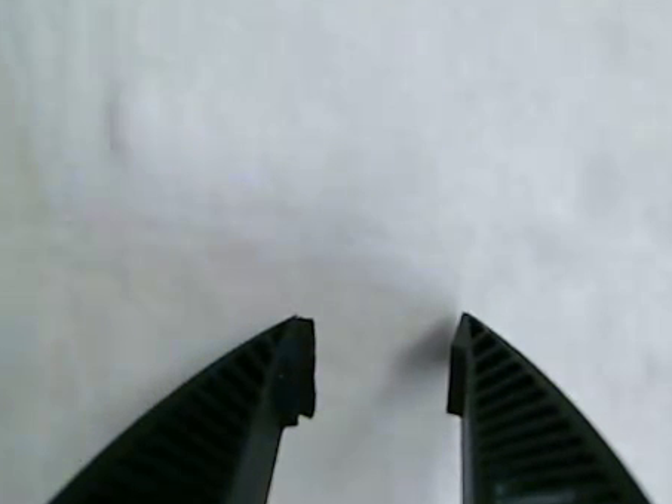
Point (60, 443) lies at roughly 15.1 centimetres from the camera.
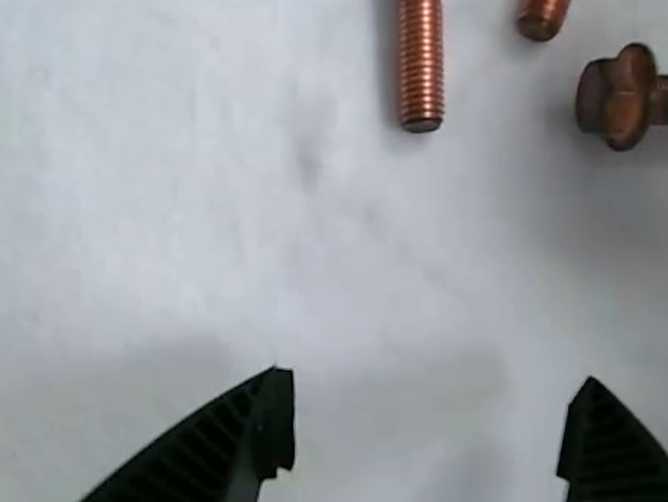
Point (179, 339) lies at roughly 14.0 centimetres from the camera.
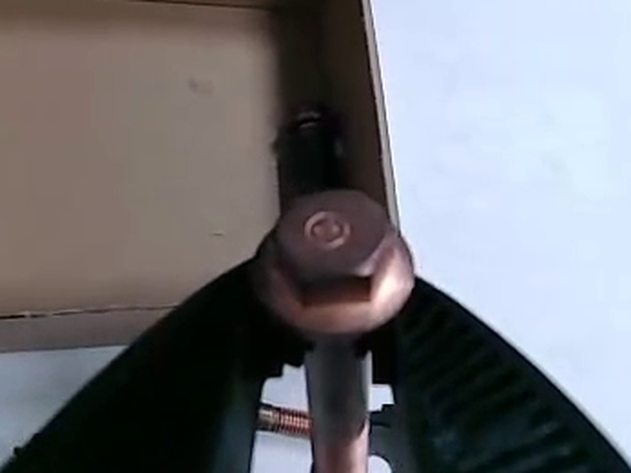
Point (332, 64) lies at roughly 38.6 centimetres from the camera.
